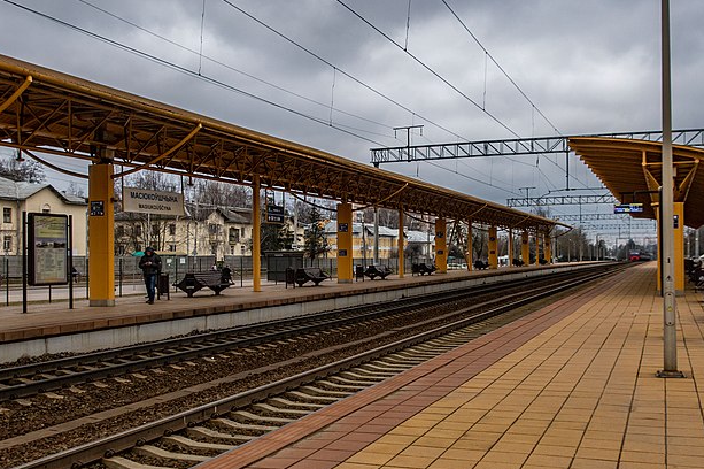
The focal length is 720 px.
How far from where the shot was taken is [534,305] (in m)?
23.4

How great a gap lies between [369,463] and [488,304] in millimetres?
18921

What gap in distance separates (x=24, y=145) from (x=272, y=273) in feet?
58.2

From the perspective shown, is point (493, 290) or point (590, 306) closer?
point (590, 306)

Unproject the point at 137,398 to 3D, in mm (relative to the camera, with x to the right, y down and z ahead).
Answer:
(-2675, 2039, 8985)

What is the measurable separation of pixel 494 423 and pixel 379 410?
1.25m

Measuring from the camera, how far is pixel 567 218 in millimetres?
78951

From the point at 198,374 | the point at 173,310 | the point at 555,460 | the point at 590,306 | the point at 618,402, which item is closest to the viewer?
the point at 555,460

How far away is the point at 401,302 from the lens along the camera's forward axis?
24.3 meters

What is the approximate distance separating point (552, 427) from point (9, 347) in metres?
8.76

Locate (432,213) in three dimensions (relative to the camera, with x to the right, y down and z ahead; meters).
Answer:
(4.46, -1.17, 40.13)

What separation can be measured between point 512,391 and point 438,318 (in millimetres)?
10711

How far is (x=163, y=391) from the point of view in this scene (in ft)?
31.0

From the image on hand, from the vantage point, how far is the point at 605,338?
1306cm

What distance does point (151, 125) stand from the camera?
54.5 ft

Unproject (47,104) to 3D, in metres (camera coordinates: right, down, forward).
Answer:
(-5.86, -2.51, 14.03)

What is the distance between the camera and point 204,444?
21.2 ft

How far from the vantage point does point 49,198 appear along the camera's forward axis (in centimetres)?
5678

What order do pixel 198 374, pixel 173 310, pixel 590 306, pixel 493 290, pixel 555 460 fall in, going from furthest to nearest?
1. pixel 493 290
2. pixel 590 306
3. pixel 173 310
4. pixel 198 374
5. pixel 555 460

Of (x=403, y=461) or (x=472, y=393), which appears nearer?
(x=403, y=461)

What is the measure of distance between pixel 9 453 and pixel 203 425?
68.0 inches

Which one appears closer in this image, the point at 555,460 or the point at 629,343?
the point at 555,460

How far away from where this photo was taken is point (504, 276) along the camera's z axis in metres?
50.2
